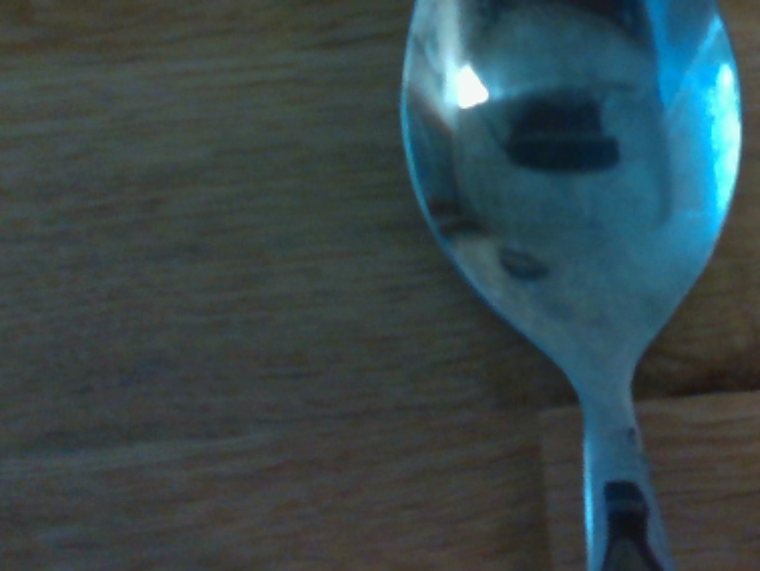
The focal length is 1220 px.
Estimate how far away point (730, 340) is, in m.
0.168
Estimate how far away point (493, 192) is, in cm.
14.9
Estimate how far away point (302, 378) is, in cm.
16.6
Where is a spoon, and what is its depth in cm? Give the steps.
Location: (574, 105)
Edge pixels: (435, 232), (718, 232)
Size in the image = 718 − 435 = 283 px
True size ≈ 3.6 cm
Depth = focal length × true size / size in the image = 1220 × 3.6 / 283 = 15.5 cm
